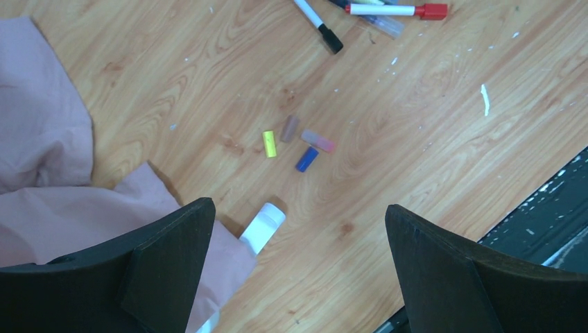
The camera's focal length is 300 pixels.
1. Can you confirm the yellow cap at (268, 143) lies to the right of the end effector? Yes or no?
no
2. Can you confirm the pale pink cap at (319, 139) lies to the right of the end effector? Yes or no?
yes
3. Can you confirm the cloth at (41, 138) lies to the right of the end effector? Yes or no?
no
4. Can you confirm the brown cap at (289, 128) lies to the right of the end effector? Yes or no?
no
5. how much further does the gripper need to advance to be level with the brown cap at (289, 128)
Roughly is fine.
around 17 centimeters
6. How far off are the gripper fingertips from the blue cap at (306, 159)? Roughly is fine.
around 20 centimeters
